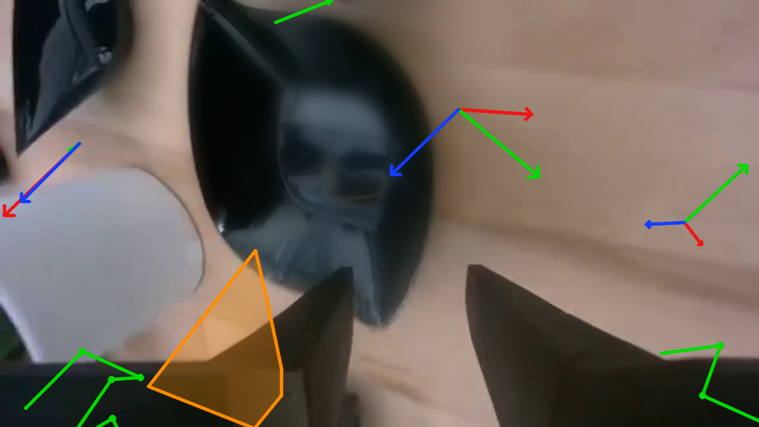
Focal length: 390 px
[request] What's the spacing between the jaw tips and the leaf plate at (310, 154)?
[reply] 5.0 centimeters.
